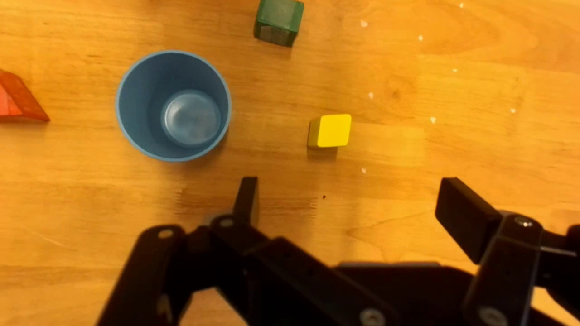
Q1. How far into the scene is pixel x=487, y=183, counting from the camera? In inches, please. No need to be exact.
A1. 14 inches.

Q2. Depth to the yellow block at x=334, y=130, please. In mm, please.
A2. Looks like 304 millimeters.

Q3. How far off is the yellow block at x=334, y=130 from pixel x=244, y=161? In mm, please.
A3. Estimated: 93 millimeters.

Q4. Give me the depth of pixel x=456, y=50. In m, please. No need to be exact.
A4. It's about 0.36 meters away.

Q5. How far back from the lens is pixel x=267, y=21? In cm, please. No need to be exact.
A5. The depth is 29 centimeters.

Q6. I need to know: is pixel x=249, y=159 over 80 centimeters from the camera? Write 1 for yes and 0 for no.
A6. 0

